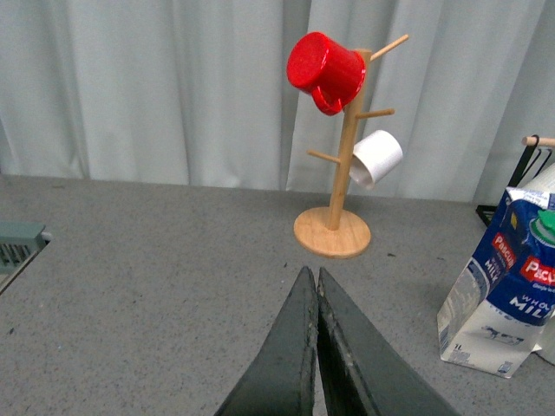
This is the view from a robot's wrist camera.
Please compare the spot at pixel [347, 381] and the spot at pixel [89, 133] and say which is nearer to the camera.
spot at pixel [347, 381]
In this photo, does the spot at pixel [523, 113] lie less than 900 millimetres from the point the shot was taken from? True or false?
True
Please report the distance between the lens and the spot at pixel [48, 233]. Report lengths in millimeters. A rough figure will do. Digits only.
546
Find the depth of the spot at pixel [266, 215]. Report lengths in millimeters. A rough figure will do. Digits only.
623
Can you tell how far the spot at pixel [404, 127] is from the camera, in millimeters? A rough figure will do. Digits only.
619
Depth reading at the spot at pixel [542, 161], in millimeters? A rough figure will do. Digits only.
582
Now find how far the spot at pixel [48, 233] is from the spot at pixel [542, 161]. Report lengths in millimeters. A rough figure will do. Digits only.
822
